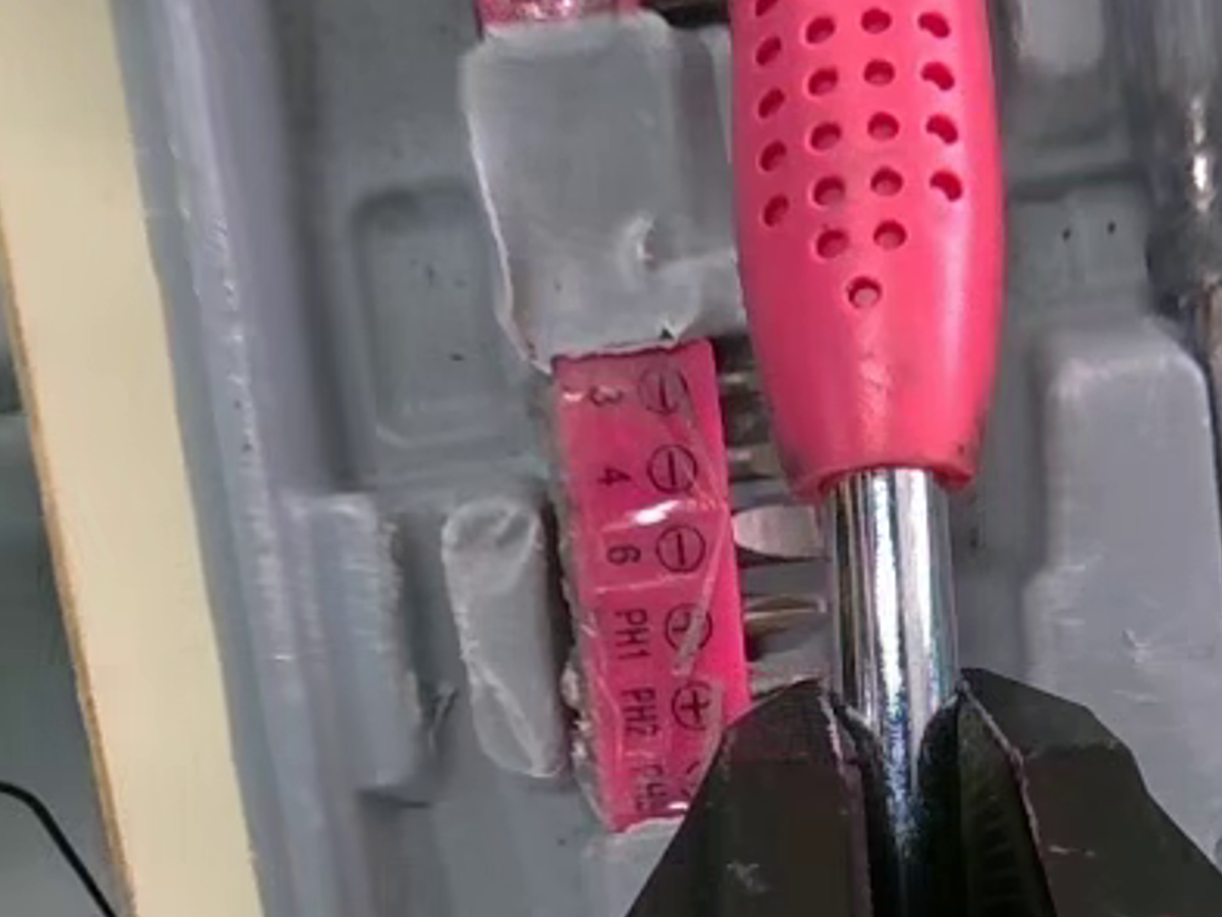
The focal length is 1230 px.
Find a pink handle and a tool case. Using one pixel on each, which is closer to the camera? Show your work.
Pink handle: pixel (869, 188), depth ≈ 9.8 cm
Tool case: pixel (405, 209), depth ≈ 12.9 cm
Compare the depths: 9.8 < 12.9
Closer to the camera: pink handle
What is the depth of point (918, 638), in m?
0.10
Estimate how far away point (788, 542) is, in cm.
12.3
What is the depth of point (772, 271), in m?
0.10
